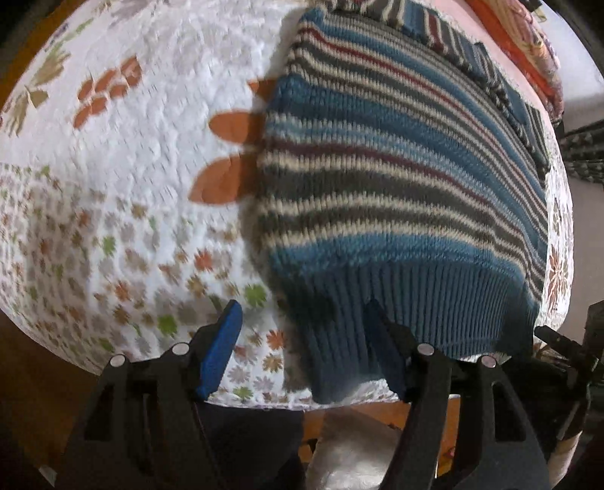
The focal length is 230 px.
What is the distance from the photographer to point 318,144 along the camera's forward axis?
0.412 ft

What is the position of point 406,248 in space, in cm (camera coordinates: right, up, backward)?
(6.6, 0.0, -13.9)

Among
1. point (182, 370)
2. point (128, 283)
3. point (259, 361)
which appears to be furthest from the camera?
point (259, 361)

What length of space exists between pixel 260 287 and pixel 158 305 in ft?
0.192

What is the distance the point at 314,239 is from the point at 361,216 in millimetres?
32

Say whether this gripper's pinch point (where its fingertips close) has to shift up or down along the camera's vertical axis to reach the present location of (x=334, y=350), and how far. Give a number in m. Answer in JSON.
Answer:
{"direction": "down", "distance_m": 0.025}

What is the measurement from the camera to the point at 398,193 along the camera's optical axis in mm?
138

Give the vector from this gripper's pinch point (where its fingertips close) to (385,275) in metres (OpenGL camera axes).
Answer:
(0.050, 0.018, -0.004)

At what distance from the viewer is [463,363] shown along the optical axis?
67 millimetres

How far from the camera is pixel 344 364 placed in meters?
0.128

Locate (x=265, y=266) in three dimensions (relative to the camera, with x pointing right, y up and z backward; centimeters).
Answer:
(-2.1, -1.0, -12.4)

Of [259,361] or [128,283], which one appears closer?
[128,283]

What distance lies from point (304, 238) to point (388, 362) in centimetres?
7.4

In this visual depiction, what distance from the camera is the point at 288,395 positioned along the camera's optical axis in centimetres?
12.7

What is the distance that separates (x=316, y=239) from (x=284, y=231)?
0.057ft

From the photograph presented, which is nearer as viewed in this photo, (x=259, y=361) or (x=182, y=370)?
(x=182, y=370)

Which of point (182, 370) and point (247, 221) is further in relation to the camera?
point (247, 221)

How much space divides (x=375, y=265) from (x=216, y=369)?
0.332ft

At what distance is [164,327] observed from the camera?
0.105 m

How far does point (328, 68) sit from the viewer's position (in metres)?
0.124

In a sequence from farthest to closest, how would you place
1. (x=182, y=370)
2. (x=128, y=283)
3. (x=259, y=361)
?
(x=259, y=361) > (x=128, y=283) > (x=182, y=370)

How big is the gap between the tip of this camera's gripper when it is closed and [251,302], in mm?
29

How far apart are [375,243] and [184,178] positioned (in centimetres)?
11.5

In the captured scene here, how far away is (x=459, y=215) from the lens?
154 millimetres

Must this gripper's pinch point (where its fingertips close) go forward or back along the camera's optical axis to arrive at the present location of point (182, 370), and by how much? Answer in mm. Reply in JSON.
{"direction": "back", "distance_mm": 68}

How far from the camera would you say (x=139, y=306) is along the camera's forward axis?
0.101m

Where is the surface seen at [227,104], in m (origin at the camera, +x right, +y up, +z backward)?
(-0.046, 0.086, -0.115)
